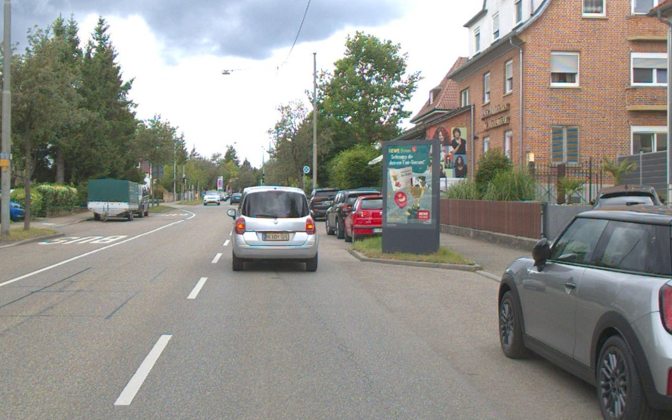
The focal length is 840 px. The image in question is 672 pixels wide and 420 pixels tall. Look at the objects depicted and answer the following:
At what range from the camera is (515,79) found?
38.6 metres

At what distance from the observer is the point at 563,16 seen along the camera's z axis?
122 ft

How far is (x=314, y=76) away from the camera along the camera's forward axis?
67612 mm

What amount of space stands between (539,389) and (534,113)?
31.6m

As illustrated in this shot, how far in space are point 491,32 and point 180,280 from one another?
3344cm

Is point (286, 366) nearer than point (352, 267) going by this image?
Yes

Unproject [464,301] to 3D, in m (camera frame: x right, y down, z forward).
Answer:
(1.84, 1.25, 12.30)

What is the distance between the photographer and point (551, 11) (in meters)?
37.2

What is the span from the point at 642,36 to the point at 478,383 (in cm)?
3372

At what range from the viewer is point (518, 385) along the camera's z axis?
6.98 meters

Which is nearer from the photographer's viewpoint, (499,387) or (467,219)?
(499,387)

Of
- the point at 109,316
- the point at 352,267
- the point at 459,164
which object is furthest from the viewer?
the point at 459,164

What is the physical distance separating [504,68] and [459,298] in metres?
29.3

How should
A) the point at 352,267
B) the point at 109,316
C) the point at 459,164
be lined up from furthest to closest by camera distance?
the point at 459,164
the point at 352,267
the point at 109,316

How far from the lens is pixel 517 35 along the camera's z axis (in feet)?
121

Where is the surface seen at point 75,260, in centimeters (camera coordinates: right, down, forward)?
(-571, 105, 1821)

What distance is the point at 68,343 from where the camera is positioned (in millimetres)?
8153

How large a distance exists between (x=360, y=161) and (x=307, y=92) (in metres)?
13.5

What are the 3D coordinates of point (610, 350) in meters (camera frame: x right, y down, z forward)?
(1.89, 0.92, 5.99)

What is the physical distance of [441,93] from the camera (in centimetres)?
7075

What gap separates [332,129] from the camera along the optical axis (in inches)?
2557

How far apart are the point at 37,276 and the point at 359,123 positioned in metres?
50.7

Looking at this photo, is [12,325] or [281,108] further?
[281,108]
